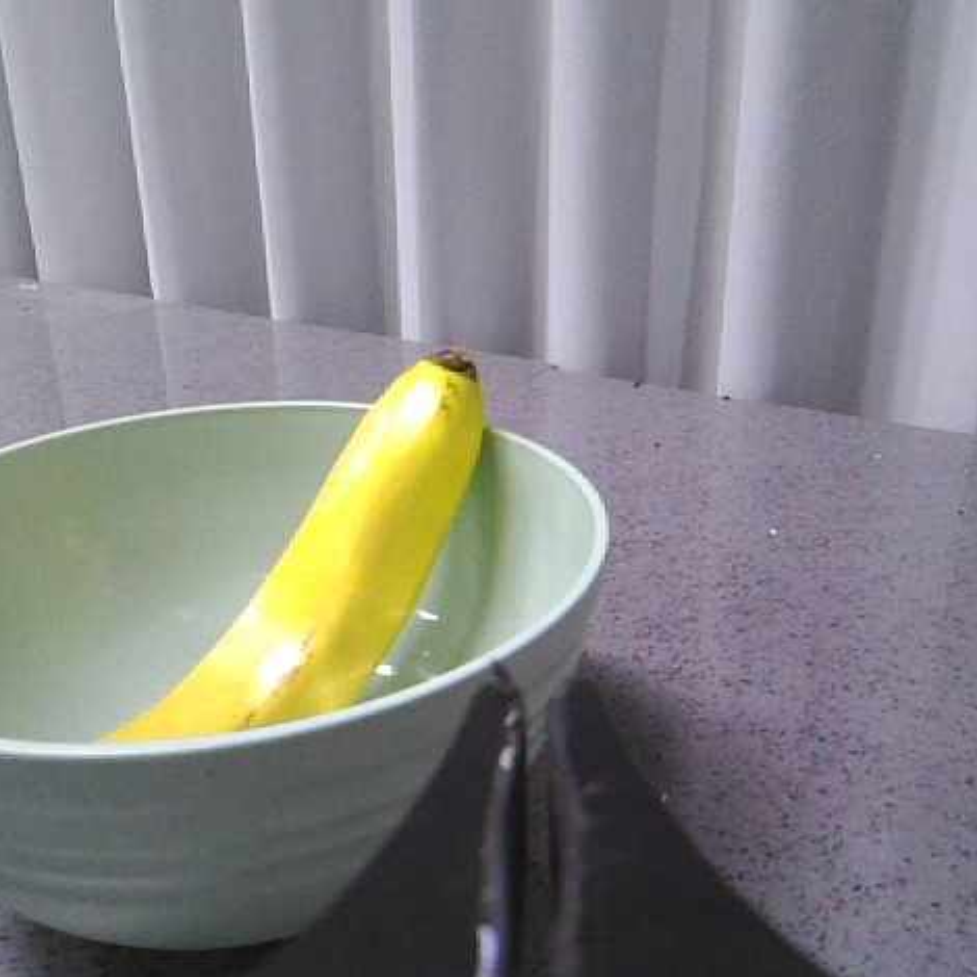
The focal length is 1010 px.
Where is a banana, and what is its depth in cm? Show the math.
Location: (352, 564)
Edges: (285, 549), (397, 638)
Apparent size = √((397 − 285)² + (638 − 549)²) = 143 px
Actual size ≈ 4.3 cm
Distance = focal length × actual size ÷ apparent size = 1010 × 4.3 ÷ 143 = 30.4 cm
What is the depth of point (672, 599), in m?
0.427
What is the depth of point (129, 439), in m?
0.340
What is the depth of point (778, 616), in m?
0.415
